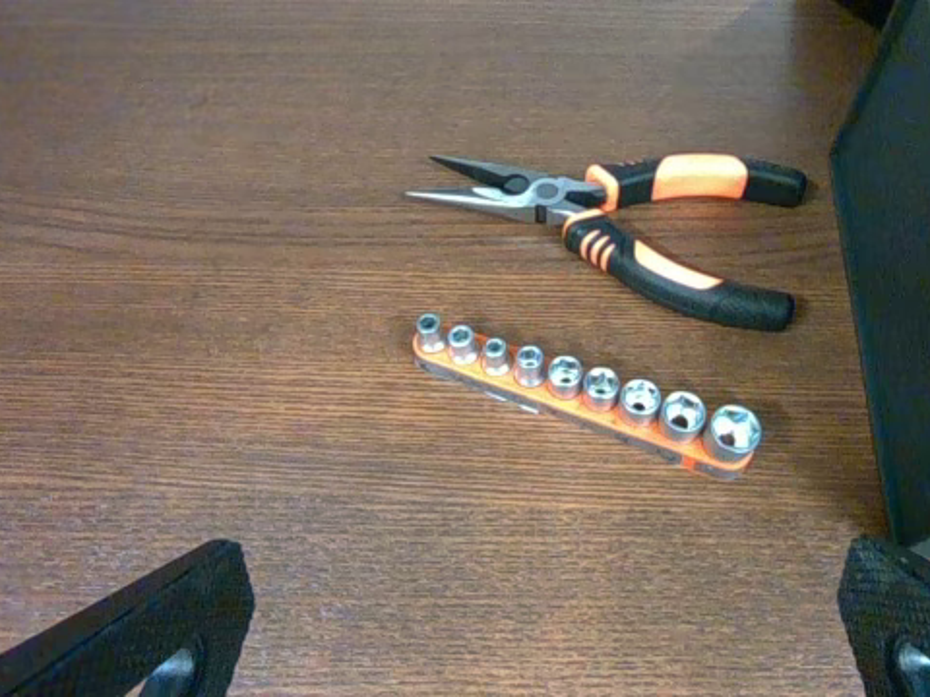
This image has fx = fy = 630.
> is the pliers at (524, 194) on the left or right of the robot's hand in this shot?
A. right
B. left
B. left
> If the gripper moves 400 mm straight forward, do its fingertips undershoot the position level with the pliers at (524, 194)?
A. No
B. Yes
A. No
